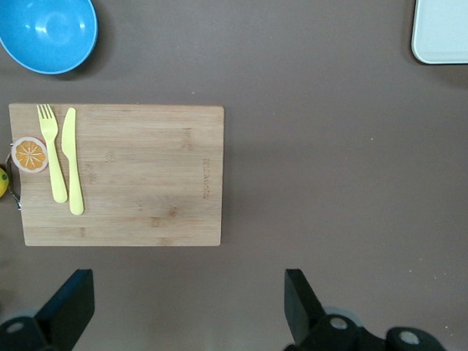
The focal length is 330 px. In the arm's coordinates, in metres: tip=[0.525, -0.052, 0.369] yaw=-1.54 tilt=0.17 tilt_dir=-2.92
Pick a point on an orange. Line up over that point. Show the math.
Orange: pixel (28, 152)
Going straight down, the gripper lands at: (196, 136)
Gap right in the image ≈ -0.262 m
Gap up in the image ≈ -0.014 m
Image right, in the arm's axes = (cos(yaw), sin(yaw)) = (cos(-1.54), sin(-1.54)) = (0.031, -1.000)
Image up, in the arm's axes = (-sin(yaw), cos(yaw)) = (1.000, 0.031)
Move = gap right × image right + gap up × image up = -0.262 × (0.031, -1.000) + (-0.014) × (1.000, 0.031) = (-0.022, 0.262) m
New position = tip + move = (0.525, -0.052) + (-0.022, 0.262) = (0.503, 0.210) m
Distance to move = √((-0.022)² + 0.262²) = 0.263 m
Already lined up (within 0.02 m)? 0.263 ≥ 0.02, so no
